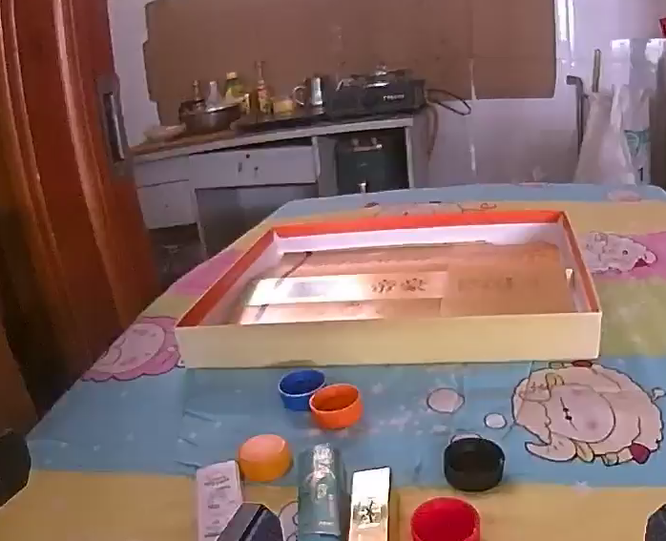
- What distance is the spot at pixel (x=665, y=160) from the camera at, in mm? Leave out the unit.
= 1679
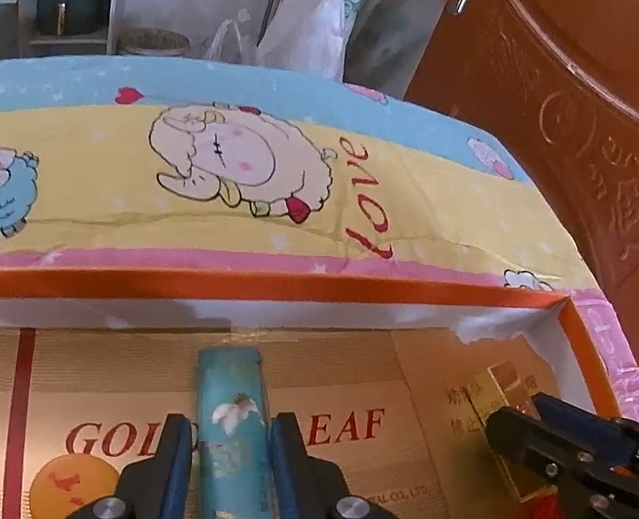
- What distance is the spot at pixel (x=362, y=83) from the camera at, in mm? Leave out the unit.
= 1451
